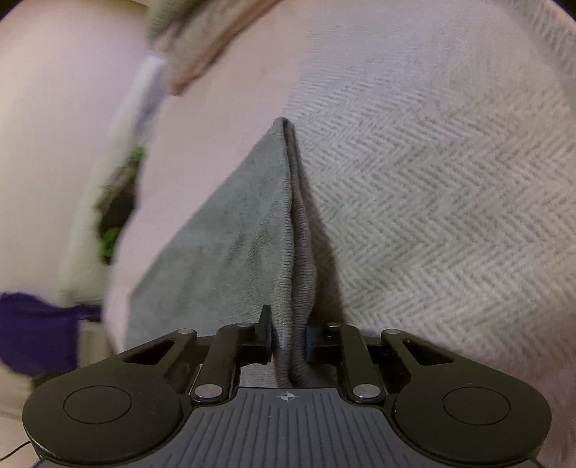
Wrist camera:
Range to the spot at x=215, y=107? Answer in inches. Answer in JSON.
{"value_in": 15.5}
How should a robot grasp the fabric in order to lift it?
It should pinch the raised fold gently between its fingers and lift slowly to avoid pulling or snagging the material.
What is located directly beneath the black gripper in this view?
Soft, textured fabric with a raised fold lies beneath the black gripper.
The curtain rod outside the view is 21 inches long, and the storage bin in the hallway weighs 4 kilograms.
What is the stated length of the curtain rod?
The curtain rod is stated to be 21 inches long.
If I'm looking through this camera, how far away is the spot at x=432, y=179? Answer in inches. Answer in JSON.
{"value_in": 4.9}
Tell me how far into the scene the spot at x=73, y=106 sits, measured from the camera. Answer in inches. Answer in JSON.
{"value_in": 43.1}
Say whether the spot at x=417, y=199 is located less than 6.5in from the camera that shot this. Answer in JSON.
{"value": true}
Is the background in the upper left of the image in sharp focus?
No, the background in the upper left is noticeably blurred.
